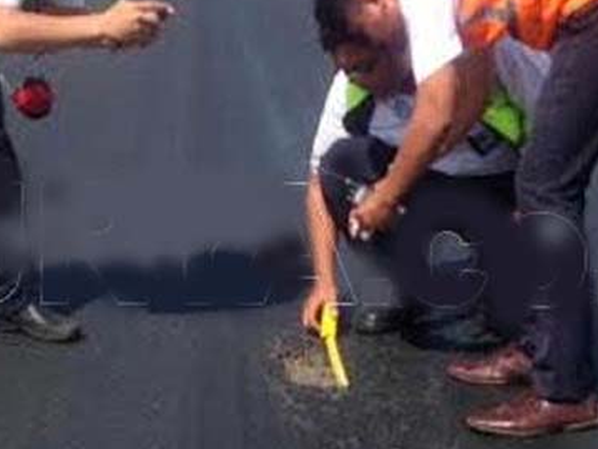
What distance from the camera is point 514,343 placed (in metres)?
4.91

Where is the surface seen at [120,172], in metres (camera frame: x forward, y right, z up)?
(7.52, -0.91, 0.27)

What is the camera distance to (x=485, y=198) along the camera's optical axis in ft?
15.9

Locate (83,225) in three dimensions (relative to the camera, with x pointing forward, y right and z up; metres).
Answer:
(6.37, -0.93, 0.00)

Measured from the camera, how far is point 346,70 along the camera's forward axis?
14.5 ft

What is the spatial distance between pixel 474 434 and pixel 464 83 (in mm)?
1014

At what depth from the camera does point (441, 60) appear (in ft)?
12.7

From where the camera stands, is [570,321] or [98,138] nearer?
[570,321]

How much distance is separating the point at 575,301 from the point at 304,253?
6.42ft

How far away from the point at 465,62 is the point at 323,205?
1.00 m

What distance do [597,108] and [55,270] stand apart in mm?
2512

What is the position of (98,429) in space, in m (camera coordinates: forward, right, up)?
(4.30, -0.58, -0.60)

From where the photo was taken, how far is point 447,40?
3871mm

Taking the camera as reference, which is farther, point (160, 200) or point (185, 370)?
point (160, 200)

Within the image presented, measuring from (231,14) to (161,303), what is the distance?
9.34 m

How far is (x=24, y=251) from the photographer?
5.25 m

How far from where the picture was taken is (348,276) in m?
5.63

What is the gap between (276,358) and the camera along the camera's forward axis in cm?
494

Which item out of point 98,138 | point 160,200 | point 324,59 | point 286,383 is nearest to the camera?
point 286,383

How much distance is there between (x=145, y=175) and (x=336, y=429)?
11.0 ft

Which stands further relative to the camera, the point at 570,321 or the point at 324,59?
the point at 324,59

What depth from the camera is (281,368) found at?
484 cm

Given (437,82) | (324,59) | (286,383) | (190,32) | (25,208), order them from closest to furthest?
(437,82) < (286,383) < (25,208) < (324,59) < (190,32)
